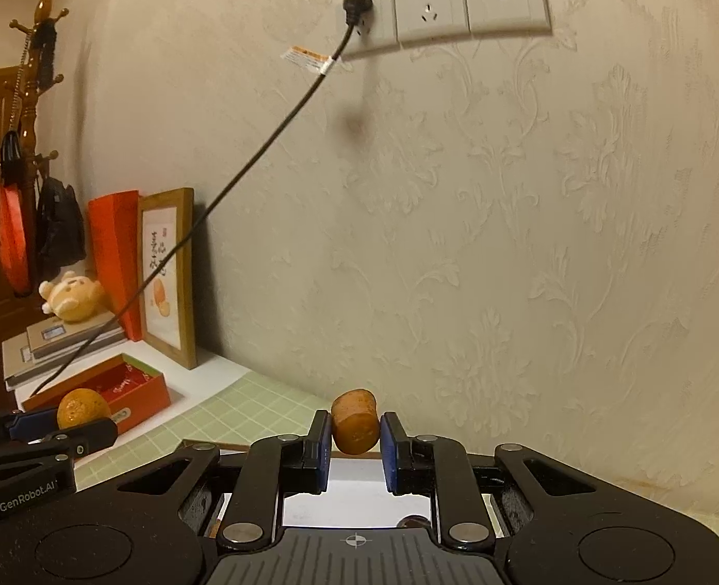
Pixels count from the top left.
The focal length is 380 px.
farther from lens, pixel [88, 69] or pixel [490, 174]: pixel [88, 69]
lens-to-pixel [338, 488] distance: 40.0 centimetres
farther object (pixel [196, 100] | pixel [200, 495]): pixel [196, 100]
pixel [186, 467]/pixel [619, 61] closer to camera: pixel [186, 467]
